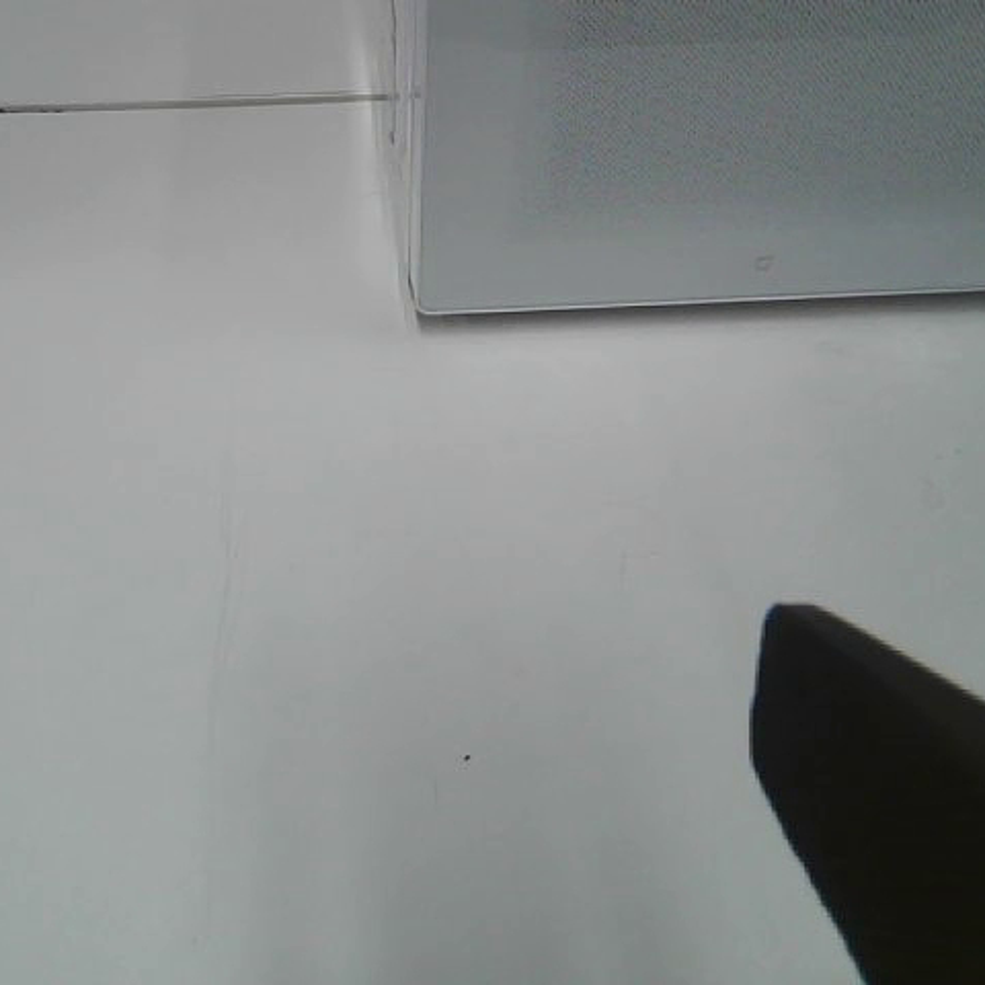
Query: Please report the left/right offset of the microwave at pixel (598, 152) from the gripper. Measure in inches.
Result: 4.3 right
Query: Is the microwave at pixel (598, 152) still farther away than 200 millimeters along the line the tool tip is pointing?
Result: yes
